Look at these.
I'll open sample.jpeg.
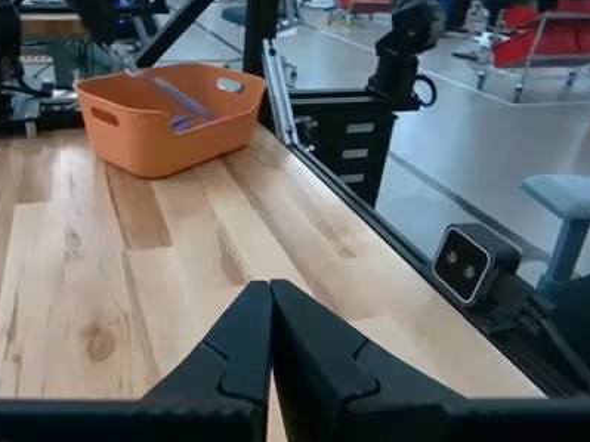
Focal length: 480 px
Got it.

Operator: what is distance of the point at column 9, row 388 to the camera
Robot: 24.9 cm.
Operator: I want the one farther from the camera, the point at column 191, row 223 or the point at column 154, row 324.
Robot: The point at column 191, row 223.
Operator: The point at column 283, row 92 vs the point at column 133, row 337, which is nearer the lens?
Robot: The point at column 133, row 337.
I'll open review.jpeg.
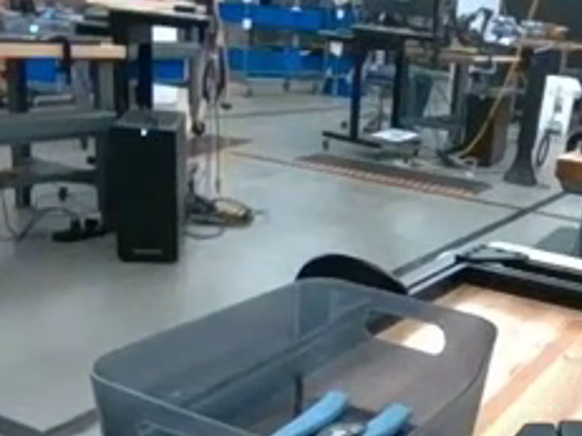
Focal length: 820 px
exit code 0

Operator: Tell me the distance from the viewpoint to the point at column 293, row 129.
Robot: 633.8 cm.
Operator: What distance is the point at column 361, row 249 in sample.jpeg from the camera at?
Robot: 42.5 cm.
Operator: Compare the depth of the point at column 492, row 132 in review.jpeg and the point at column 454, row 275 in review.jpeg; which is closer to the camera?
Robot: The point at column 454, row 275 in review.jpeg.
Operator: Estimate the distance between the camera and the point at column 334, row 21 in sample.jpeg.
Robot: 534.1 cm.
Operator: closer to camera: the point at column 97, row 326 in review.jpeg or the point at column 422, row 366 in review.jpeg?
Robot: The point at column 422, row 366 in review.jpeg.
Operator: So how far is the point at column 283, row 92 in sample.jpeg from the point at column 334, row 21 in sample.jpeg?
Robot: 513.8 cm.
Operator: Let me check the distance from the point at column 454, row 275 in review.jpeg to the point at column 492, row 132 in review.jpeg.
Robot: 505.8 cm.
